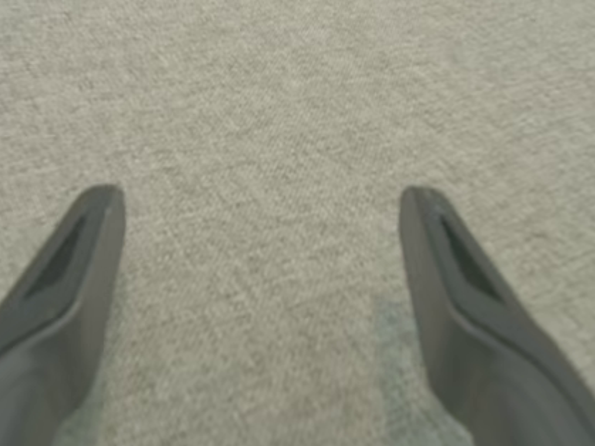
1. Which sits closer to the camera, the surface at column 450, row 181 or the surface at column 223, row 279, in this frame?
The surface at column 223, row 279
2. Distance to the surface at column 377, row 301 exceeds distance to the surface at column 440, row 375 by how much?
0.030 m
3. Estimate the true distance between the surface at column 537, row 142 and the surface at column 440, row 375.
0.090 m
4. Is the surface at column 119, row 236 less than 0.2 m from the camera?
Yep
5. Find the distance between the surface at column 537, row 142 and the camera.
0.161 m
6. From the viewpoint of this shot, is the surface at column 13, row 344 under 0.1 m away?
Yep
